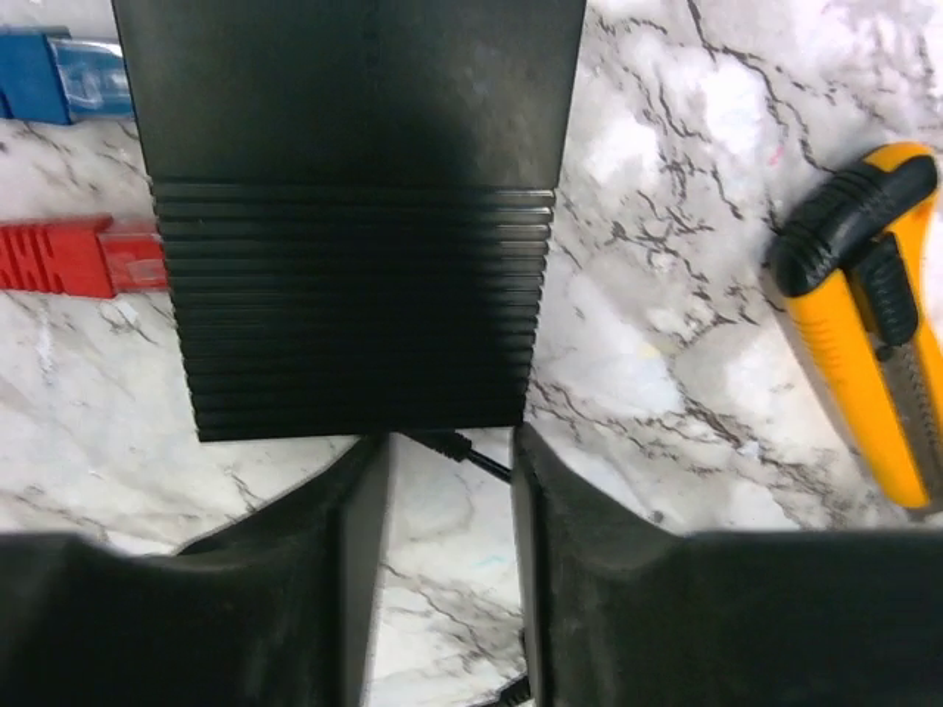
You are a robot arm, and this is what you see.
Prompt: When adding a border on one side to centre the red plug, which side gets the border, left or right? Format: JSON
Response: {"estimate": "left"}

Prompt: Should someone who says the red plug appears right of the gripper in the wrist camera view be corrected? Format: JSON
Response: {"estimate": "yes"}

